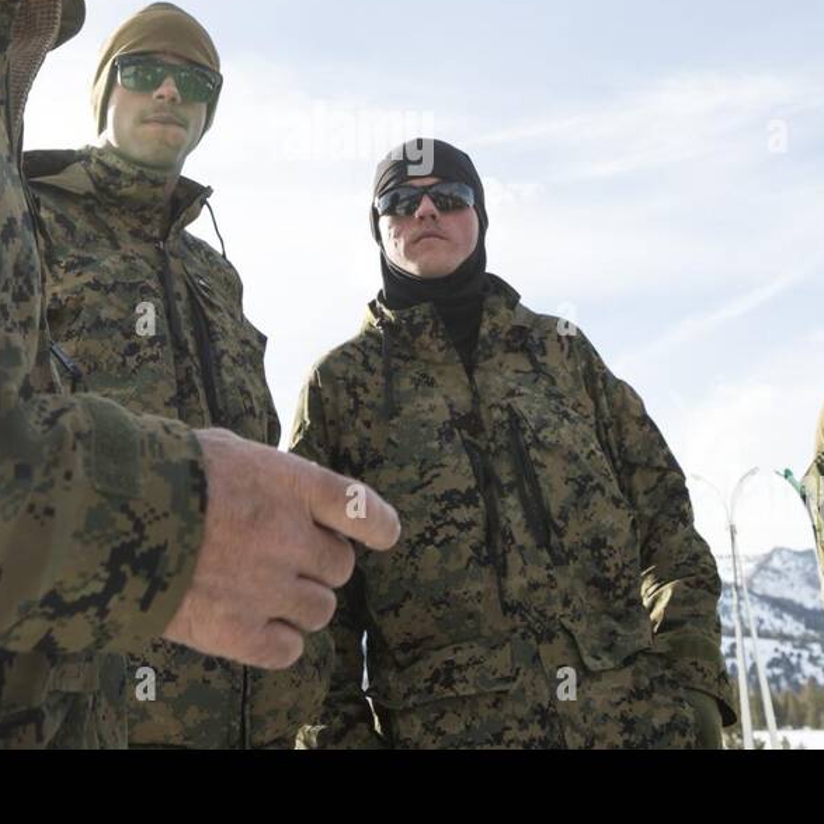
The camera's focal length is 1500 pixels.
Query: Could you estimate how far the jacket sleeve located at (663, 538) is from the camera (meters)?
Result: The jacket sleeve located at (663, 538) sits 1.831 m from the camera.
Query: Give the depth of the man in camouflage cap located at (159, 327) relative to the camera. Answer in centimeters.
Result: The man in camouflage cap located at (159, 327) is at a depth of 168.5 cm.
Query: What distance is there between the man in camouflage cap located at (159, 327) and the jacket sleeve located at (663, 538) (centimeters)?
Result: The Euclidean distance from the man in camouflage cap located at (159, 327) to the jacket sleeve located at (663, 538) measures 67.1 cm.
